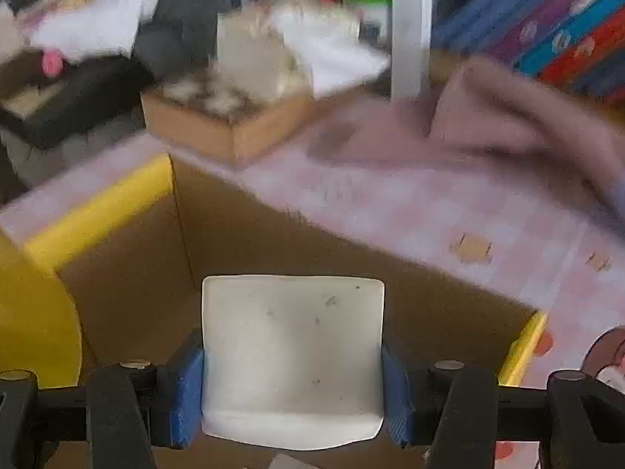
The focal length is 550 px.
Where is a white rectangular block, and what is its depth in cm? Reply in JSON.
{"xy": [294, 357], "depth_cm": 12.8}
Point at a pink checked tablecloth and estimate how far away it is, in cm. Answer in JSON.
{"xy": [456, 206], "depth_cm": 46.4}
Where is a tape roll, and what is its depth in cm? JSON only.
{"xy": [13, 302], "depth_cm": 11.5}
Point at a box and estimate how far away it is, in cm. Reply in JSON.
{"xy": [102, 210], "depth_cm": 30.0}
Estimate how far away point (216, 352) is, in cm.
12.9
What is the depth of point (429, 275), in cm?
24.2
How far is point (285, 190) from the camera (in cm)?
49.8
